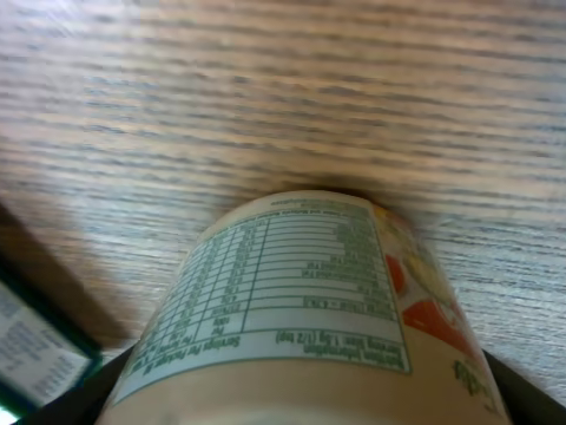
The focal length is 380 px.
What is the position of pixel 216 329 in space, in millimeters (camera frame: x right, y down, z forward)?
(-10, 19, 61)

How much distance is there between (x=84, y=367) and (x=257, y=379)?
91 mm

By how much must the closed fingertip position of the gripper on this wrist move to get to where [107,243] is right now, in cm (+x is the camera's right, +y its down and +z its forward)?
(-5.4, -2.6, 1.3)

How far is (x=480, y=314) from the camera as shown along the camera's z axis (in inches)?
4.13

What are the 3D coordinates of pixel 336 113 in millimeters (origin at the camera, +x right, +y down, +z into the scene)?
(12, -22, 84)

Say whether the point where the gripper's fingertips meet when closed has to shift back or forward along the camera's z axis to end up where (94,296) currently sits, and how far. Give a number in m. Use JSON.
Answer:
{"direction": "forward", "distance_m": 0.023}

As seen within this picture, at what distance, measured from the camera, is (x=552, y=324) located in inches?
4.09

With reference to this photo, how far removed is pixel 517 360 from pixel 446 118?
8.1 centimetres

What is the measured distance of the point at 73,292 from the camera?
0.385ft

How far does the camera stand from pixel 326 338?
55 mm

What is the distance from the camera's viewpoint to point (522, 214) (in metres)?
0.090

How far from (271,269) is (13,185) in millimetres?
77

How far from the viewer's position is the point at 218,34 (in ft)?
0.262

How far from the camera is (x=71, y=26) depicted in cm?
8.2

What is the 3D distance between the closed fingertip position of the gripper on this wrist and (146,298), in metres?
0.051

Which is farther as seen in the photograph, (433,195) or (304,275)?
(433,195)

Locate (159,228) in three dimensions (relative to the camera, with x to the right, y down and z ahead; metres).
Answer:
(-0.032, 0.004, 0.104)

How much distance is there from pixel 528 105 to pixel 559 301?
5.7cm

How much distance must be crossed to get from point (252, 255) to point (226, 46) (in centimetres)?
4.4

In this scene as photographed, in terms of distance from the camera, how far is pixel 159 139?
0.303 feet

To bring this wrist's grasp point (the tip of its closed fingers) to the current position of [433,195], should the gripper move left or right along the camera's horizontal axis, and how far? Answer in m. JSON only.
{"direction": "right", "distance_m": 0.031}

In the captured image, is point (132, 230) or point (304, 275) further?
point (132, 230)

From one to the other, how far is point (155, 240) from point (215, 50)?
0.052 m

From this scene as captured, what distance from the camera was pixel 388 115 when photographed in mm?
83
